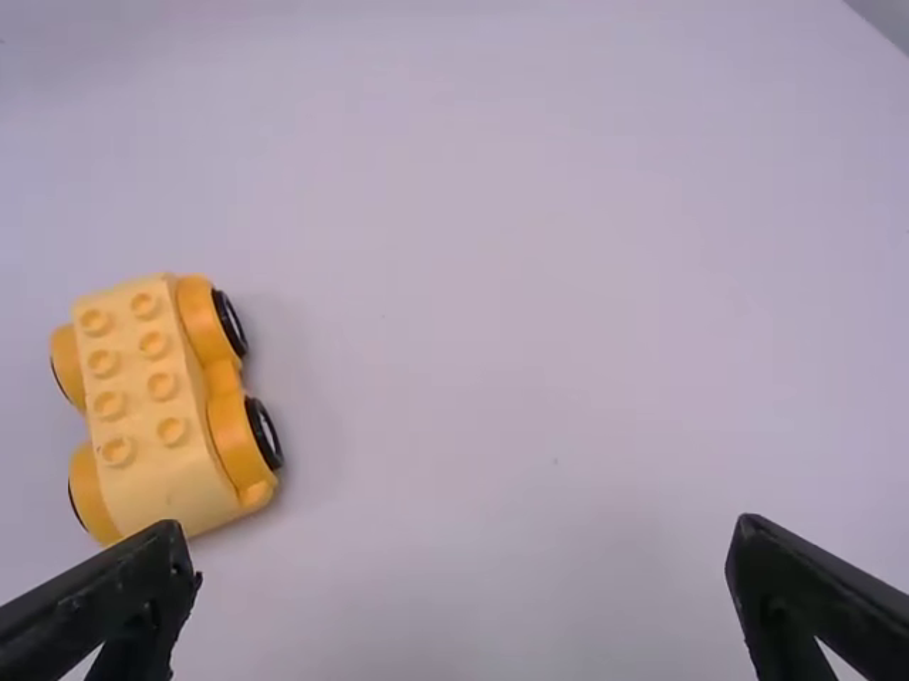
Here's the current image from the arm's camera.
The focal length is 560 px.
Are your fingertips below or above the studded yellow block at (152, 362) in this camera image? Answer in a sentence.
The fingertips appear below the studded yellow block at (152, 362) in the camera image.
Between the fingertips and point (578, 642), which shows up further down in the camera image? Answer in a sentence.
Point (578, 642) is further down in the camera image.
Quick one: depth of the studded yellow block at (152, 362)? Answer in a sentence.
The estimated depth of the studded yellow block from the camera is 17.7 cm.
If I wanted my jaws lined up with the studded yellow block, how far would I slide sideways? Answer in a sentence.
Compared with the fingertips, the studded yellow block sits off to the side by 9.8 cm to the left.
